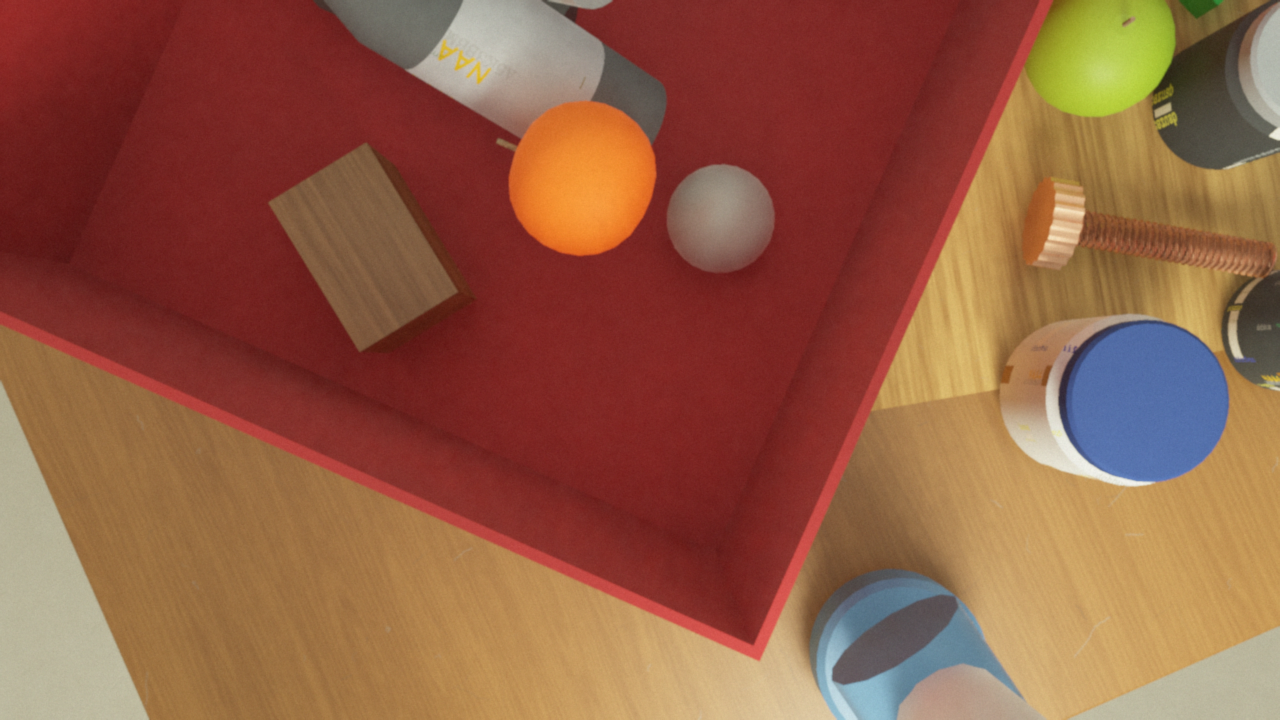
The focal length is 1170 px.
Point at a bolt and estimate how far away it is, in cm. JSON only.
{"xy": [1073, 226], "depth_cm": 60.0}
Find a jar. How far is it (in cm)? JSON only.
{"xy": [1115, 398], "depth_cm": 54.8}
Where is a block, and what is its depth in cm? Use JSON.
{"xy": [372, 250], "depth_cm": 57.8}
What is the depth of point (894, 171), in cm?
60.5
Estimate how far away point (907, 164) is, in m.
0.57
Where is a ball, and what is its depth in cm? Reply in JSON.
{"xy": [720, 218], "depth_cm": 59.0}
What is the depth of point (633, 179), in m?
0.51
